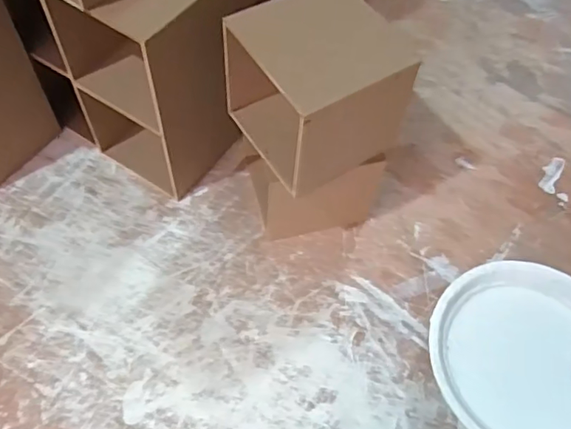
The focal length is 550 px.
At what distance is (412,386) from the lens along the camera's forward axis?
50.0 cm

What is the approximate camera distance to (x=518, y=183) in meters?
0.618

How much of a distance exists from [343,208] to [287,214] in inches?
2.26

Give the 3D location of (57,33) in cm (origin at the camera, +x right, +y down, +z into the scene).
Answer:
(-19.4, -15.4, 47.4)

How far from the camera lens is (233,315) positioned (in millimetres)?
529

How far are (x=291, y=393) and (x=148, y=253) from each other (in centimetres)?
19.8

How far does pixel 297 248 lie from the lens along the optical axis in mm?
564

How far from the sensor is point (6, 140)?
1.877 ft

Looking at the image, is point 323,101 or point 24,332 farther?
point 24,332

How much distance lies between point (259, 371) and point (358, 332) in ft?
0.329

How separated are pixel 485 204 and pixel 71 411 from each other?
45.8cm

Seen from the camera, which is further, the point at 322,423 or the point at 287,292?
the point at 287,292

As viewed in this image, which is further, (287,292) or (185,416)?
(287,292)

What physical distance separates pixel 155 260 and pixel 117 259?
0.124ft

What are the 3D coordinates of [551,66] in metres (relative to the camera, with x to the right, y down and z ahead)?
(0.351, -0.194, 0.708)

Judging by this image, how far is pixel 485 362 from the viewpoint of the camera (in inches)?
18.72

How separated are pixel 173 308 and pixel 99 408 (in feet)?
0.344

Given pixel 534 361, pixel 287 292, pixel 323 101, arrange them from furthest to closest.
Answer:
pixel 287 292 → pixel 534 361 → pixel 323 101

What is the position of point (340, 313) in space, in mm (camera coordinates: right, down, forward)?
(54, 96, 533)

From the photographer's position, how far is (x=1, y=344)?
0.507 meters

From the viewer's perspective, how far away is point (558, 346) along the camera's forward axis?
1.578ft

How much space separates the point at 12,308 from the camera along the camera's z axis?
52.5 centimetres

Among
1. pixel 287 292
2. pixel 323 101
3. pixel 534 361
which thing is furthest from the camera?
pixel 287 292
